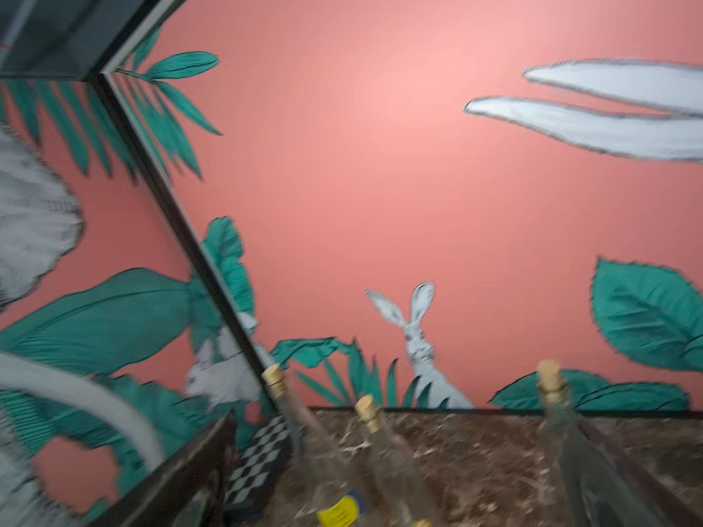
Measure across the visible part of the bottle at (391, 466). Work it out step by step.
True size ≈ 5.4 cm
Edges: (373, 475), (413, 457)
Size in pixels = √((413 − 373)² + (475 − 457)²) = 44 px
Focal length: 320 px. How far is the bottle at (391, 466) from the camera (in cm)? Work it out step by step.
Distance = focal length × true size ÷ size in pixels = 320 × 5.4 ÷ 44 = 39.3 cm
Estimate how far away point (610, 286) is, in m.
0.53
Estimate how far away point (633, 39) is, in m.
0.41
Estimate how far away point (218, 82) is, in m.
0.68
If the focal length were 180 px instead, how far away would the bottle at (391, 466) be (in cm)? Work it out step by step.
Distance = focal length × true size ÷ size in pixels = 180 × 5.4 ÷ 44 = 22.1 cm
